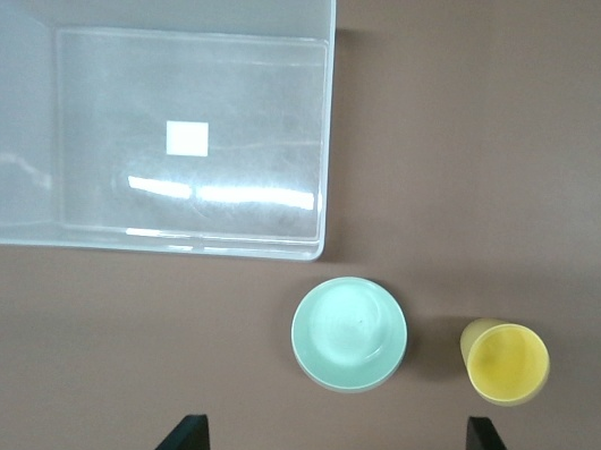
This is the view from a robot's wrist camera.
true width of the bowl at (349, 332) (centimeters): 12.6
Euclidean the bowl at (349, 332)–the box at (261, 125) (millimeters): 247
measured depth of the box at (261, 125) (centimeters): 47.3
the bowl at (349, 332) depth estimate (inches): 19.5
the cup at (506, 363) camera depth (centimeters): 48.0
